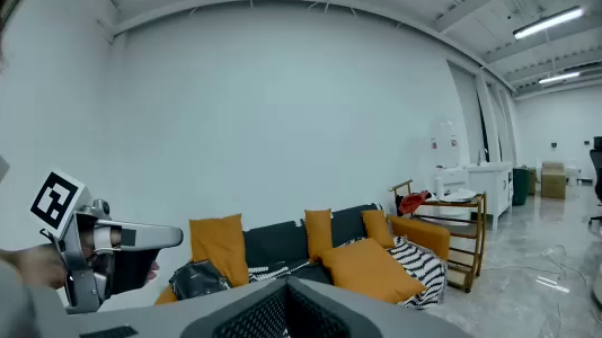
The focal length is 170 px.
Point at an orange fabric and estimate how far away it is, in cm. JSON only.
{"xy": [317, 221], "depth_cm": 118.0}
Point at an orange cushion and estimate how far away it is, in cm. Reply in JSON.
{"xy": [360, 266], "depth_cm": 81.0}
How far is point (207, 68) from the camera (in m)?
1.145
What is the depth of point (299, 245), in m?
1.222
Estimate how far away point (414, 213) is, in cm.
139.5
